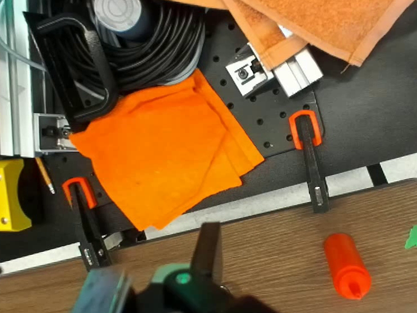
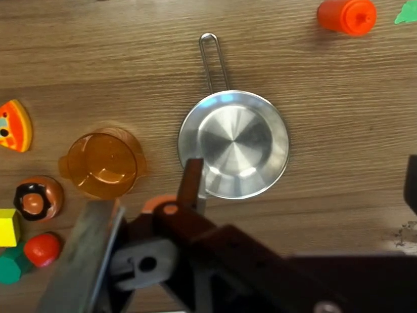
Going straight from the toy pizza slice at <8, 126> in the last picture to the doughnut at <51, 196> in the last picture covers ten centimetres.
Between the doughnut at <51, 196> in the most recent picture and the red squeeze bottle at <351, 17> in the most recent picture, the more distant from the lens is the doughnut.
